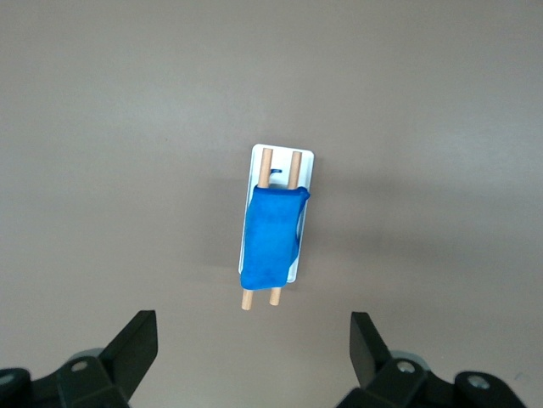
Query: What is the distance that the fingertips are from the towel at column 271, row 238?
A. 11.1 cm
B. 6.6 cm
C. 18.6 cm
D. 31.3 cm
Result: D.
